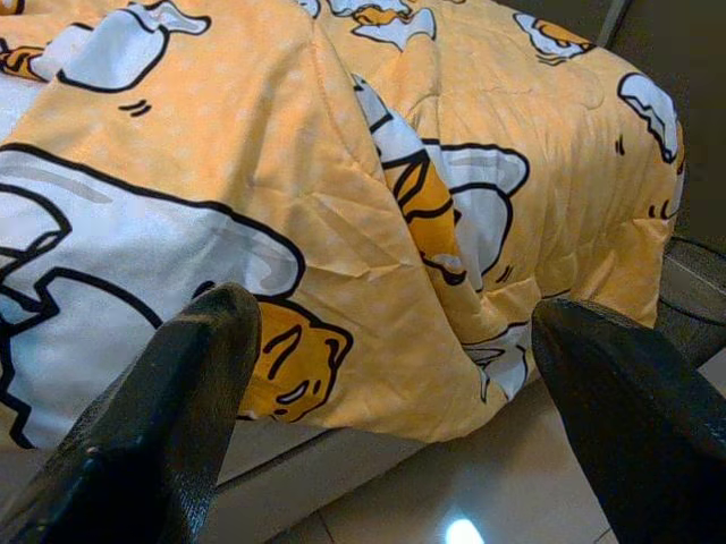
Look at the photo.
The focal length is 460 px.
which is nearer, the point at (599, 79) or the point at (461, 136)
point at (461, 136)
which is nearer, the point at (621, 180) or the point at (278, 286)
point at (278, 286)
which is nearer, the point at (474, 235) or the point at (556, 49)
point at (474, 235)
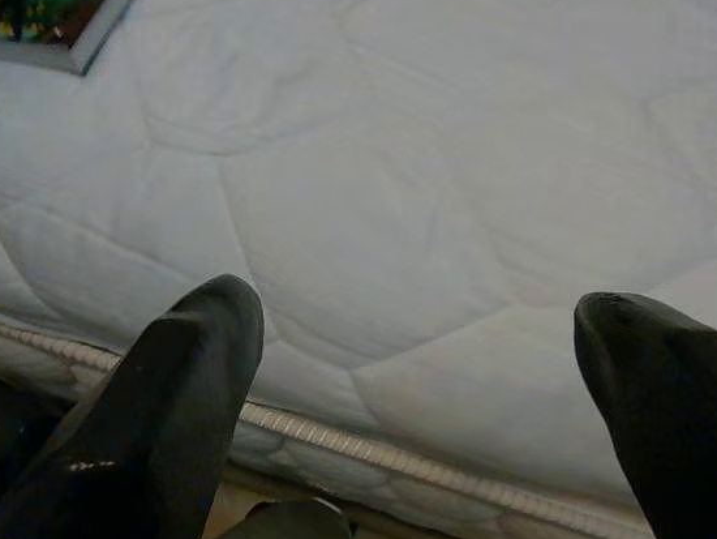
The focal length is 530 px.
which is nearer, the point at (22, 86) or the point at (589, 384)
point at (589, 384)
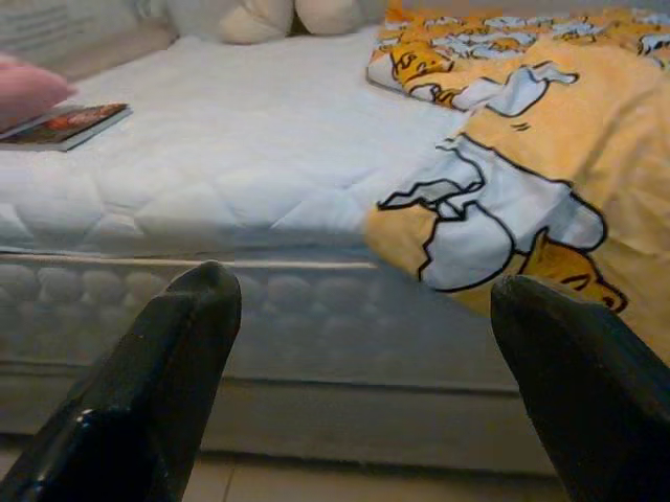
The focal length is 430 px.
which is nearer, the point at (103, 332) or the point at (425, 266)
point at (425, 266)
